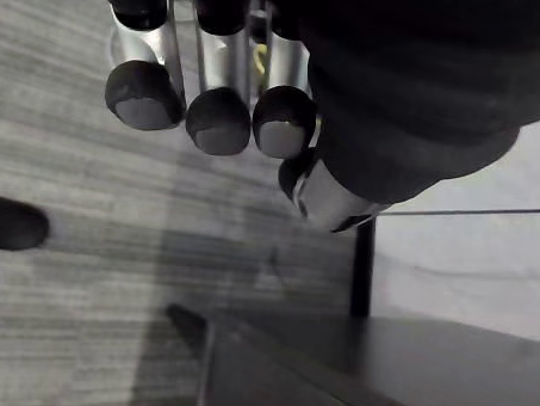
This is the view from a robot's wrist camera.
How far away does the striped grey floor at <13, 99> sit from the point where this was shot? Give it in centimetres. 50.6
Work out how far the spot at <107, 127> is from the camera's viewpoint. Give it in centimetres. 57.2
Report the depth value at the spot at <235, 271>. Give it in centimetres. 67.5
